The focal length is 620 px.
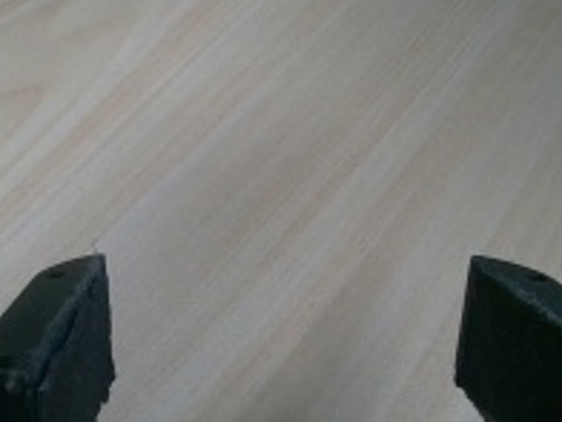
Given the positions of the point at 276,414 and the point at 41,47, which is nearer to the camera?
the point at 276,414

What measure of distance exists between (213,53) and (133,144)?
44mm

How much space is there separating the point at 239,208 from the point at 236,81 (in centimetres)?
4.6

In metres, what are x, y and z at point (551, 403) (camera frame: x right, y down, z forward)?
(0.034, 0.024, 0.079)

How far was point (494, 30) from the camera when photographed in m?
0.223

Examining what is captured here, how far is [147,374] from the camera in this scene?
14.0 centimetres

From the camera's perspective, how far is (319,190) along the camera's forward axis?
0.176 meters

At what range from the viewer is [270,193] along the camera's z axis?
173 millimetres

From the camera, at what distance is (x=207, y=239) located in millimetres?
162

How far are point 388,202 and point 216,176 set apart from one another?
1.90 inches

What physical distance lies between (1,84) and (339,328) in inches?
4.74

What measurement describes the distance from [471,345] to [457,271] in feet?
0.234

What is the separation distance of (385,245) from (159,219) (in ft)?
0.199

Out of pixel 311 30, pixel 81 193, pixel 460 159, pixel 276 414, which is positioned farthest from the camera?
pixel 311 30

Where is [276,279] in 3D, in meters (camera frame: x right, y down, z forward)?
(-0.001, 0.018, 0.158)

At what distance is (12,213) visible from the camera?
0.517 feet

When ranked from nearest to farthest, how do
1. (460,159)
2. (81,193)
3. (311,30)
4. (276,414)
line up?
(276,414) → (81,193) → (460,159) → (311,30)

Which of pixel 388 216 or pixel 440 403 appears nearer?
pixel 440 403

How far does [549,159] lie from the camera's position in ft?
0.637

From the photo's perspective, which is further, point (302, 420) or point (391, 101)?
point (391, 101)

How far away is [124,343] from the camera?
14.3 cm

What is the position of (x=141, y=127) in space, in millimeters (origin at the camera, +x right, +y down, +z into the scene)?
(-40, -24, 179)

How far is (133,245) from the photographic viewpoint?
15.8cm
